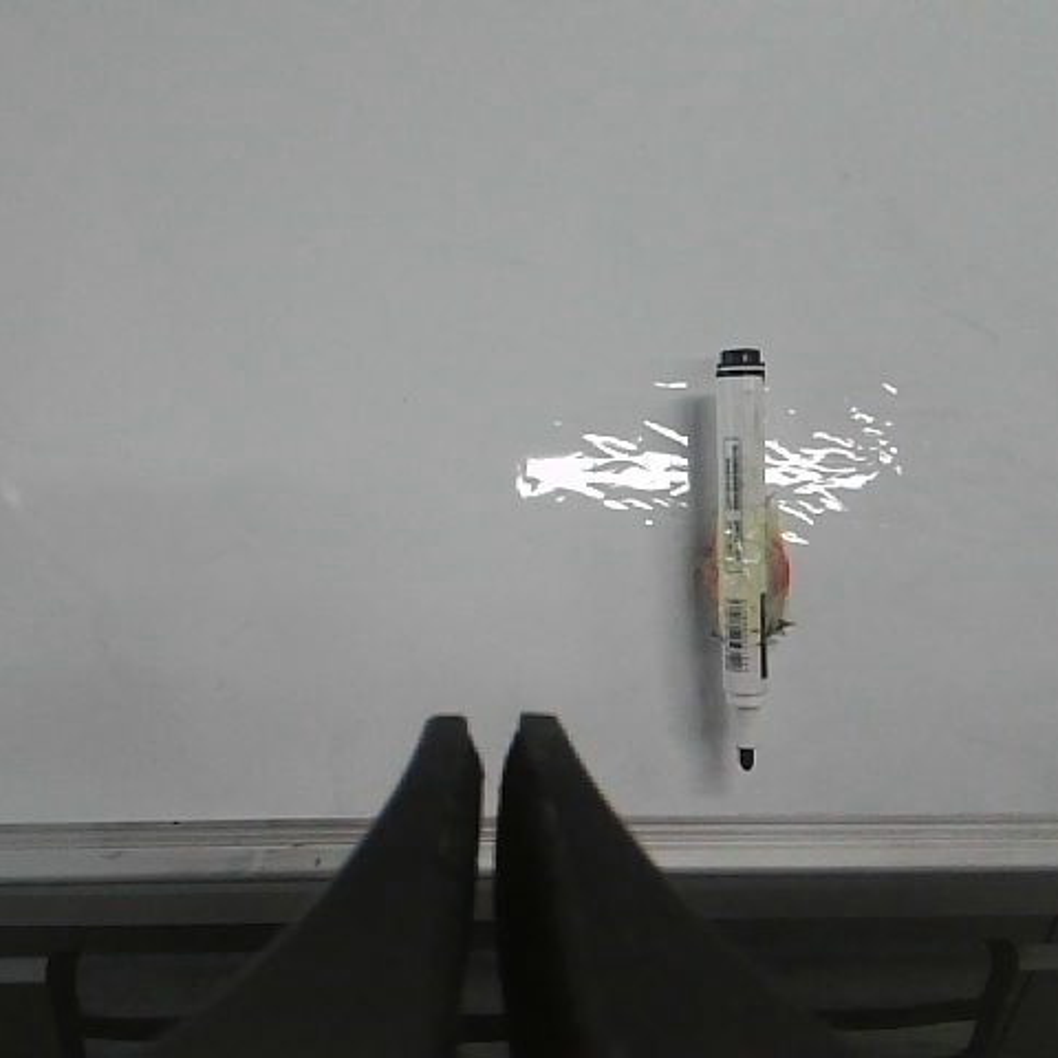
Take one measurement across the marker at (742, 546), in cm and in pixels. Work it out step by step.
Physical span ≈ 13.5 cm
Edges: (738, 349), (747, 767)
Apparent span = √((747 − 738)² + (767 − 349)²) = 418 px
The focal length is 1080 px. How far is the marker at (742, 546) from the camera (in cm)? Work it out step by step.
Depth = focal length × physical span ÷ apparent span = 1080 × 13.5 ÷ 418 = 34.9 cm
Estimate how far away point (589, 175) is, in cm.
37.9
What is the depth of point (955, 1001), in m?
0.46
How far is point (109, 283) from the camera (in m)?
0.37
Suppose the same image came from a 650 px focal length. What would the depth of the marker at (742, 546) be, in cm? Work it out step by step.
Depth = focal length × physical span ÷ apparent span = 650 × 13.5 ÷ 418 = 21.0 cm
